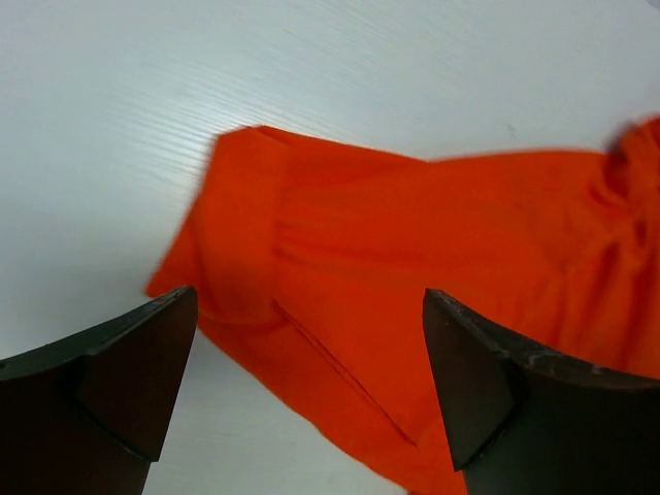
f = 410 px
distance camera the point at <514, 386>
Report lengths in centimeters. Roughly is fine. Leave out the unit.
8

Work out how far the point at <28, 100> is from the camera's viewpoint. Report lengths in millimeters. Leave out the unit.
241

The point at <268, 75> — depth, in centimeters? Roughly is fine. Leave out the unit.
28

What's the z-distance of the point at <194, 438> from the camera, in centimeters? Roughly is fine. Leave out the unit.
29

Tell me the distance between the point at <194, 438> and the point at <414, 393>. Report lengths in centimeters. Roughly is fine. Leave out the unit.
18

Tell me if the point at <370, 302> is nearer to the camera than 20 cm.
no

